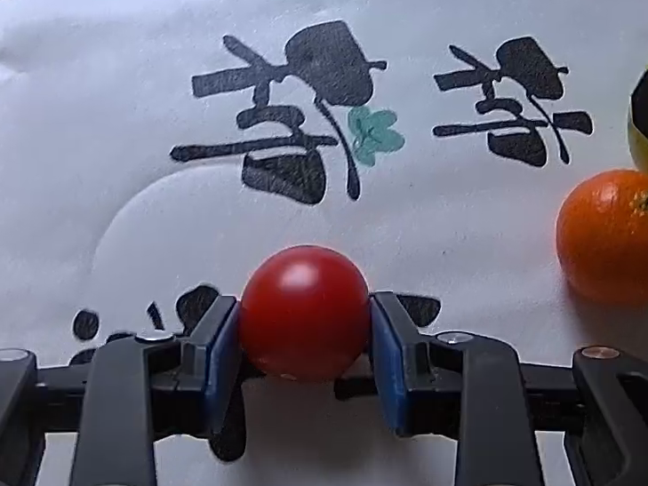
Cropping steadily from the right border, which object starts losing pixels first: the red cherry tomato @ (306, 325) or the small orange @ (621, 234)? the small orange
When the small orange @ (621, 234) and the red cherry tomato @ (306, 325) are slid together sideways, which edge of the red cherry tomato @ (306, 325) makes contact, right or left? right
